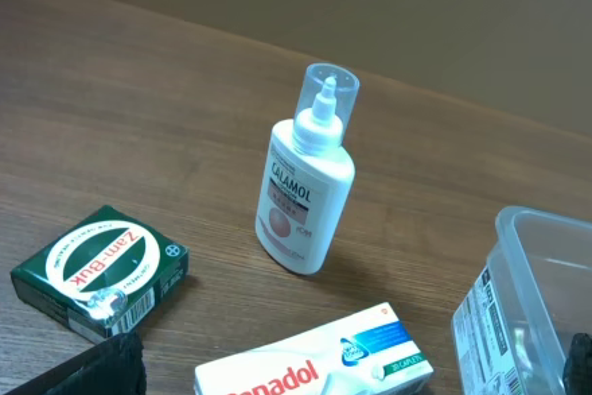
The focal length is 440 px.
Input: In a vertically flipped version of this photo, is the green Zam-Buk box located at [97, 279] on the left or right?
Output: left
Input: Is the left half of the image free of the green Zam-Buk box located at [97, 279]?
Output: no
